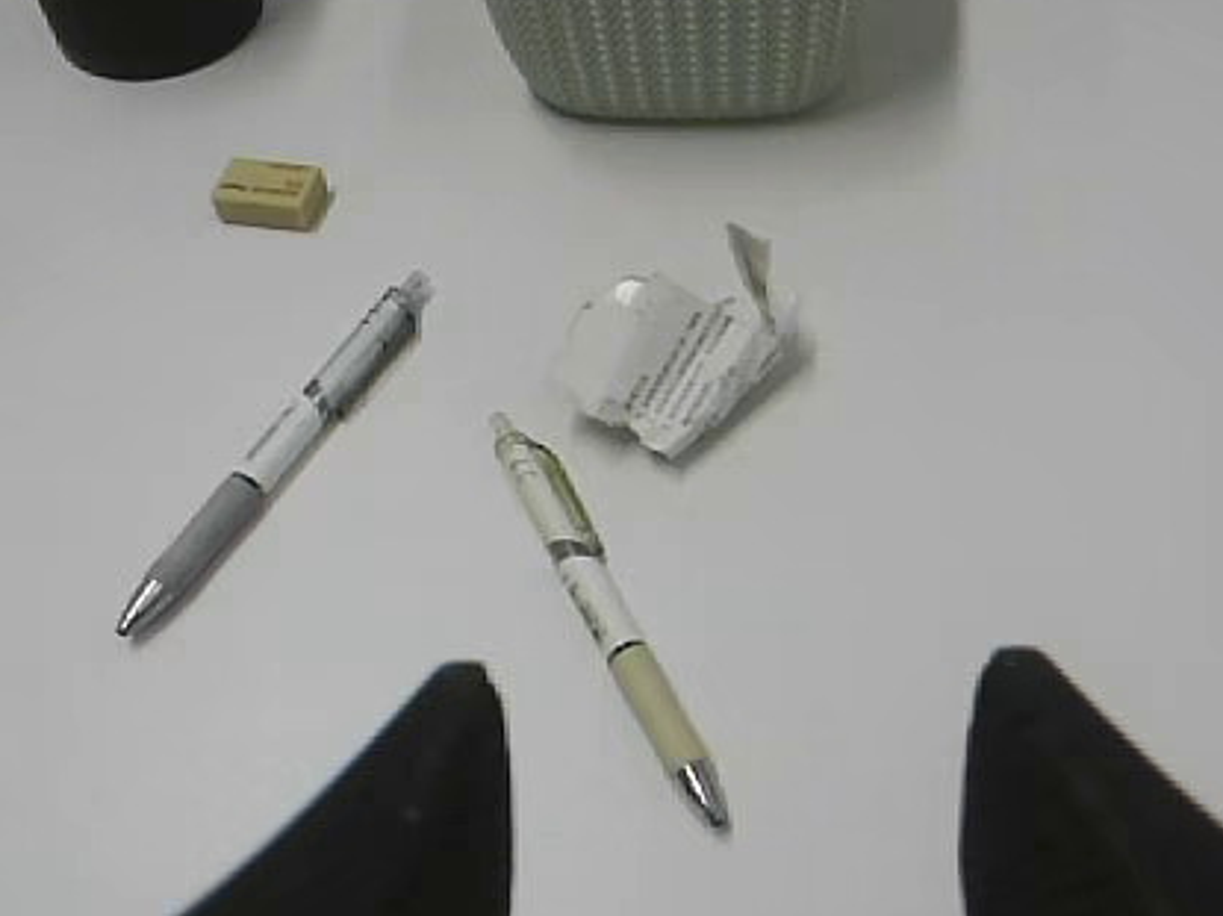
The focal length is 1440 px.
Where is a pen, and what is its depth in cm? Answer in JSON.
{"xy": [387, 328], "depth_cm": 45.1}
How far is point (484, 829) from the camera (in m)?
0.107
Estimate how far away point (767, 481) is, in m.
0.421
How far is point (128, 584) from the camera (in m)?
0.404
